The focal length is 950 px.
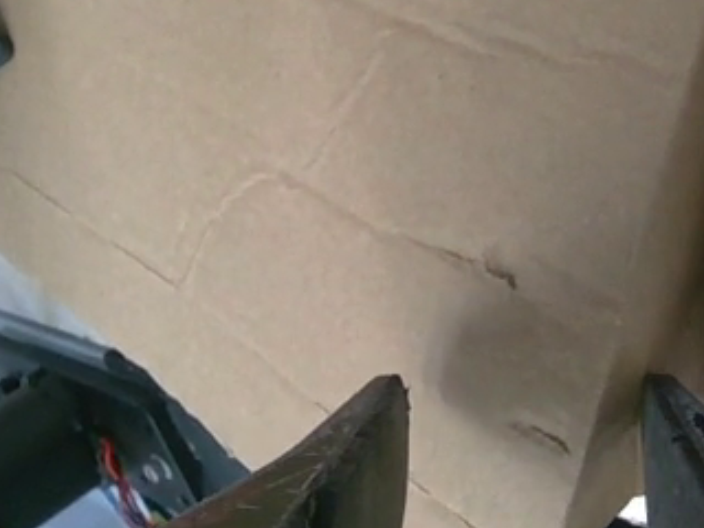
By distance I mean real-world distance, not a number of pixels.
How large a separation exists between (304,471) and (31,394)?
0.426 metres

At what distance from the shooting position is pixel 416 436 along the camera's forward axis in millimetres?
165

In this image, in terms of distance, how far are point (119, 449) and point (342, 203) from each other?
362 millimetres

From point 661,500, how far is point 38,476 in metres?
0.414

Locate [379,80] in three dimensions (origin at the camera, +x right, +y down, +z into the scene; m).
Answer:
(0.005, -0.028, 0.146)

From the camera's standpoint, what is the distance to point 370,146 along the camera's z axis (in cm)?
15.2

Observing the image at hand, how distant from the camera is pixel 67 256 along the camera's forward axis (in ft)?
0.809

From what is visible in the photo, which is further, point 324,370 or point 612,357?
point 324,370

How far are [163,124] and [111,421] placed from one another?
31.4 centimetres

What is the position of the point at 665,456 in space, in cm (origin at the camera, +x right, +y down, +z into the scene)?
(3.9, 2.4, 11.3)

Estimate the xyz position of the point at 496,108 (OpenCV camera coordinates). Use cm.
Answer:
(2.0, -2.1, 13.1)

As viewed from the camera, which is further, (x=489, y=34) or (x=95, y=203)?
(x=95, y=203)

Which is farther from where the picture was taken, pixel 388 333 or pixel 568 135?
pixel 388 333

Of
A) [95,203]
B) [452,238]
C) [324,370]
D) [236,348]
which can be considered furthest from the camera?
[95,203]

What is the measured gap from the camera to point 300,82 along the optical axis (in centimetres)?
16.0

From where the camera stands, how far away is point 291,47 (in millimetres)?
159

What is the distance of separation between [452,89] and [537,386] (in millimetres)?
45

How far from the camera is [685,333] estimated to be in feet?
0.468

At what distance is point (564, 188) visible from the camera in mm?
126

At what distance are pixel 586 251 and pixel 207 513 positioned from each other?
61mm

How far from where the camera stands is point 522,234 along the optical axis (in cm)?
13.4

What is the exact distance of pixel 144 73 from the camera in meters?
0.193

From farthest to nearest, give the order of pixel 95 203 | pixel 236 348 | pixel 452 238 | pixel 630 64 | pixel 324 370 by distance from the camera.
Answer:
1. pixel 95 203
2. pixel 236 348
3. pixel 324 370
4. pixel 452 238
5. pixel 630 64
